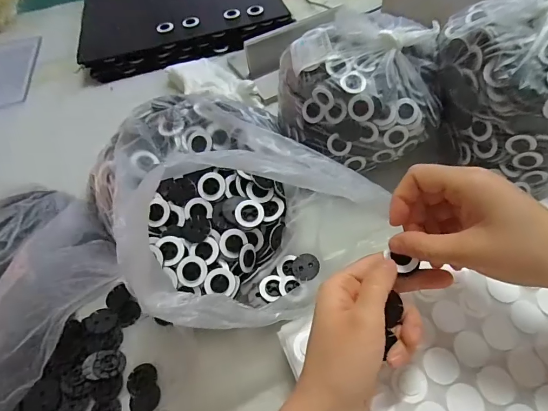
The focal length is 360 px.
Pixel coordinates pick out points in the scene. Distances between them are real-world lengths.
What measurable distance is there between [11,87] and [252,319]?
0.631 meters

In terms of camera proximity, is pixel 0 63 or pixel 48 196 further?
pixel 0 63

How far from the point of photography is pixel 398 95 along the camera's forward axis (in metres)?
0.367

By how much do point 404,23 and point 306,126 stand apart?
0.159 metres

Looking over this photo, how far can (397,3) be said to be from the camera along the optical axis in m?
0.591

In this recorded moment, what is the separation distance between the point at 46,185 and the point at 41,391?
26.0cm

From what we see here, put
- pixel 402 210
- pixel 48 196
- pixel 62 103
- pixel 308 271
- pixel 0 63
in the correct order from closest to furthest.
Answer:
pixel 402 210, pixel 308 271, pixel 48 196, pixel 62 103, pixel 0 63

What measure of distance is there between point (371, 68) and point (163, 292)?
29.4 cm

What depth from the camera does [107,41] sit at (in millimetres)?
622

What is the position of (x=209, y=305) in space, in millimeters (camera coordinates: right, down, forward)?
(-47, 74, 270)

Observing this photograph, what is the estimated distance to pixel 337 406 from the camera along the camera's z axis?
0.218 m

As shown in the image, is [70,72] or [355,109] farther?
[70,72]

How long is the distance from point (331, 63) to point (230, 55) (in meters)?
0.304

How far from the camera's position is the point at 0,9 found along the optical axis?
2.749ft

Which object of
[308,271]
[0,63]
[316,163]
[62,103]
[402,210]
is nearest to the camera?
[402,210]

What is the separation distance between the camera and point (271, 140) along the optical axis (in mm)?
332

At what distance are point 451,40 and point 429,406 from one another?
0.333 m

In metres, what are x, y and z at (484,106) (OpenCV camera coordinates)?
(0.210, -0.098, 0.340)

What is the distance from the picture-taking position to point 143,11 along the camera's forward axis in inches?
25.09

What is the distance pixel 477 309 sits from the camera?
291 mm

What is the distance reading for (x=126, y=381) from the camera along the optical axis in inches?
13.34

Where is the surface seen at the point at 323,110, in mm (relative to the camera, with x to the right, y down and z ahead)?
(54, -104, 389)

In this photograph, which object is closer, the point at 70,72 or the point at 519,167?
the point at 519,167
